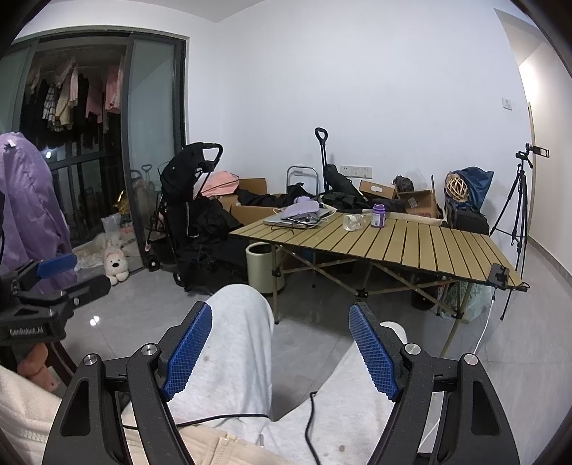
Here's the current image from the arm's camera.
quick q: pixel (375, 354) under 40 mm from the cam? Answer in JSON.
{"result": false}
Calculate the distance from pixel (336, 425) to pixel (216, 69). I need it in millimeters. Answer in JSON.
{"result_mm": 2733}
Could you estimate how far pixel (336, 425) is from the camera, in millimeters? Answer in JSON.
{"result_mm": 188}
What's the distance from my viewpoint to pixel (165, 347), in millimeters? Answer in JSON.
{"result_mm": 73}
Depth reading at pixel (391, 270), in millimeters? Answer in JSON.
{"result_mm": 710}
